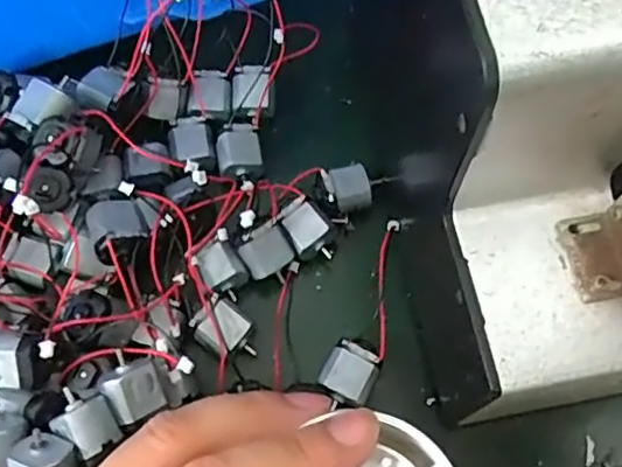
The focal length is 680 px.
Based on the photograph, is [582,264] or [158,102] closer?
[582,264]

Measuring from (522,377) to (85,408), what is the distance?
0.442 ft

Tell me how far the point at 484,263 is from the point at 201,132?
14.4 cm

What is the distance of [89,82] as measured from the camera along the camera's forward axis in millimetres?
278

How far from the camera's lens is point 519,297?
19.2 cm

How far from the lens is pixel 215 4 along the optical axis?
0.922ft

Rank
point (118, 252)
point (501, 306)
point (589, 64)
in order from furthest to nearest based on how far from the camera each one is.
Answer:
point (118, 252) > point (501, 306) > point (589, 64)

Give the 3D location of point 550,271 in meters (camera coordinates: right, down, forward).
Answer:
(0.069, 0.011, 0.195)

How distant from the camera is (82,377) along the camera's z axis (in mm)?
234

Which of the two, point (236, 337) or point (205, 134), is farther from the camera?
point (205, 134)

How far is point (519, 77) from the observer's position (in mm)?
145

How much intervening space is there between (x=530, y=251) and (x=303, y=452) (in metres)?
0.088

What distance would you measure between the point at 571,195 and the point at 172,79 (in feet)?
0.557

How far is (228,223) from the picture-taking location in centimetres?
26.8

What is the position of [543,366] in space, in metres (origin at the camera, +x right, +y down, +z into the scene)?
(0.063, 0.036, 0.185)

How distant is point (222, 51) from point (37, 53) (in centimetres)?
7.6

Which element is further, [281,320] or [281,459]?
[281,320]

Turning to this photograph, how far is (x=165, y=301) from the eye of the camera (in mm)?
251

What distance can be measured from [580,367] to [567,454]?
0.083 meters

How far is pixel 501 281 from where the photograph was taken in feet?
0.636

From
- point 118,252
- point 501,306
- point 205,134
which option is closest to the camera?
point 501,306

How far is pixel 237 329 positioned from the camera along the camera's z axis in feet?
0.835

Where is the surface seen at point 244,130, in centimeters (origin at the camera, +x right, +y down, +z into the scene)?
(-2.8, -4.4, 28.7)
